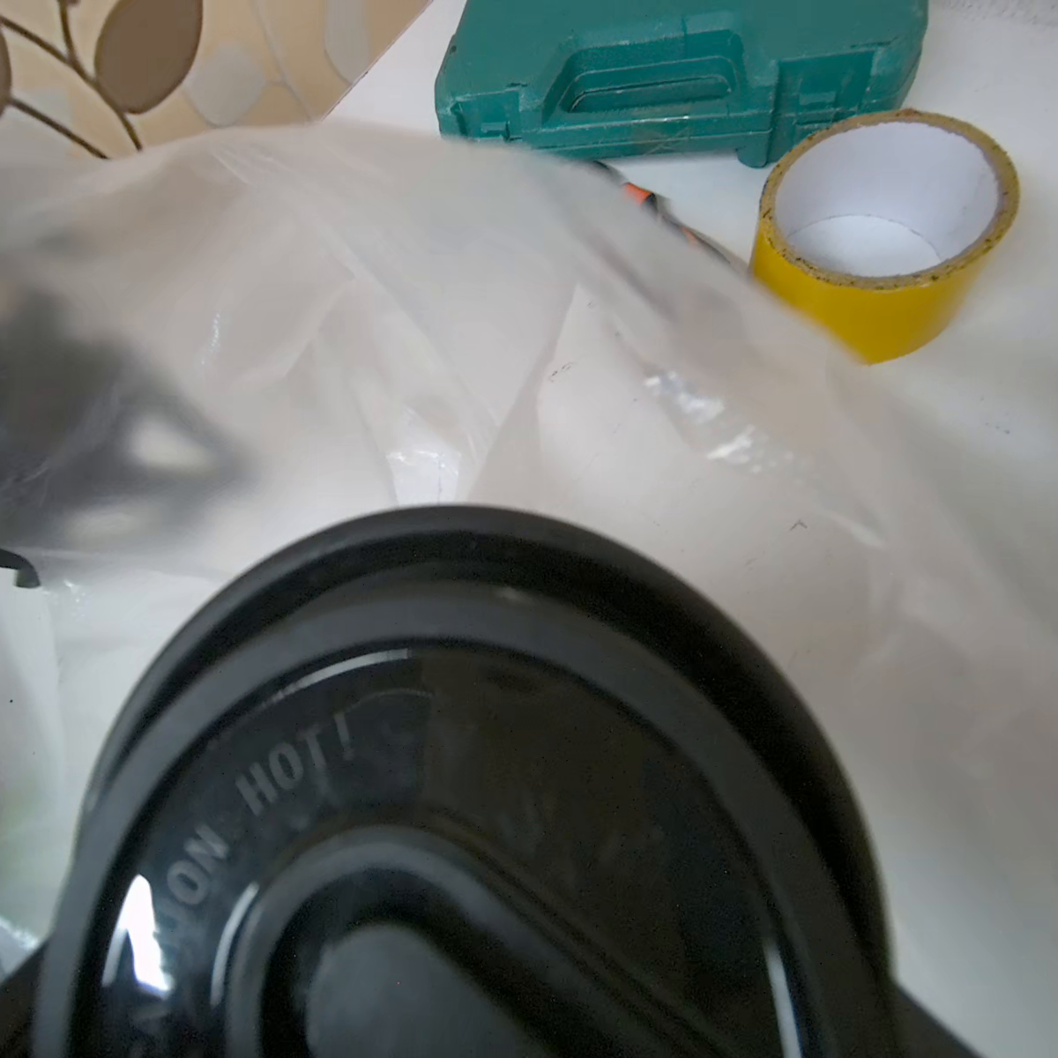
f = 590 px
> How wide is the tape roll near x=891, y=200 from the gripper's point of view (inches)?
around 3.5 inches
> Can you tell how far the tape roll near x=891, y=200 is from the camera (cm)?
around 27.8 centimeters
